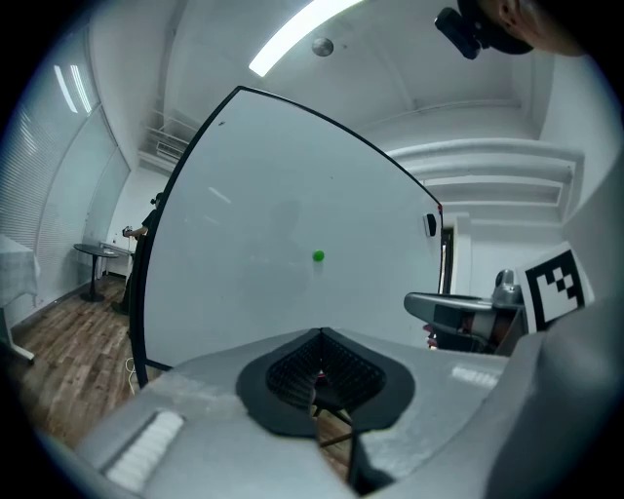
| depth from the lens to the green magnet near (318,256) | 399 mm |
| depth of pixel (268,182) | 358 mm |
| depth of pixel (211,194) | 300 mm |
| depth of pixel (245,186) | 334 mm |
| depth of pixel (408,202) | 595 mm |
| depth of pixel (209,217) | 297 mm |
